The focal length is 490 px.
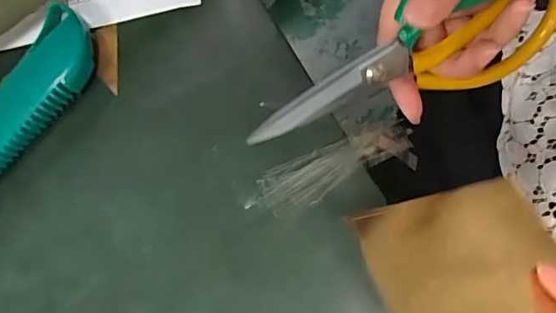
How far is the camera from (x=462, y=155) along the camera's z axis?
1.271ft

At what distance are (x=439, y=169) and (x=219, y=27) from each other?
202 mm

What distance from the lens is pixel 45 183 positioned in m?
0.299

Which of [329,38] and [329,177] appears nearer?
[329,177]

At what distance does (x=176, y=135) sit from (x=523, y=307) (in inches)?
9.52

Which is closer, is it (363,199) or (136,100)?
(363,199)

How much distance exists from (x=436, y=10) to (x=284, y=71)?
10.8 centimetres

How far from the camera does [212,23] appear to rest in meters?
0.315

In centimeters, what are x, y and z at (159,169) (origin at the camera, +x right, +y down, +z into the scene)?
(-6.7, 0.8, 29.5)

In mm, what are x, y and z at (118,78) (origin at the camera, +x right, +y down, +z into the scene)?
(-95, -47, 313)

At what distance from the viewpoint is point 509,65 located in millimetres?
289

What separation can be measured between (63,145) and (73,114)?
0.019 metres

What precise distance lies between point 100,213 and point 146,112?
0.064m

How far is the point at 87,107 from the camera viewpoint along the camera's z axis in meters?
0.312

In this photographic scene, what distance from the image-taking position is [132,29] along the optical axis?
321 millimetres

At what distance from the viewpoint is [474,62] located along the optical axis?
0.839ft

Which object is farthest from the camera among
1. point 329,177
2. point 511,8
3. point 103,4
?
point 103,4

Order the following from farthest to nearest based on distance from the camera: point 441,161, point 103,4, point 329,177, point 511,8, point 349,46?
point 349,46 → point 441,161 → point 103,4 → point 329,177 → point 511,8

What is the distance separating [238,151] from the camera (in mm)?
294

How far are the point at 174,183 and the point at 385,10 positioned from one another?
0.153m

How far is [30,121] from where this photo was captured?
0.981ft

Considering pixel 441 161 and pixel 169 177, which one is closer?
pixel 169 177

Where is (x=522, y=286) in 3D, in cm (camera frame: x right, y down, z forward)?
(16.0, 8.5, 30.6)
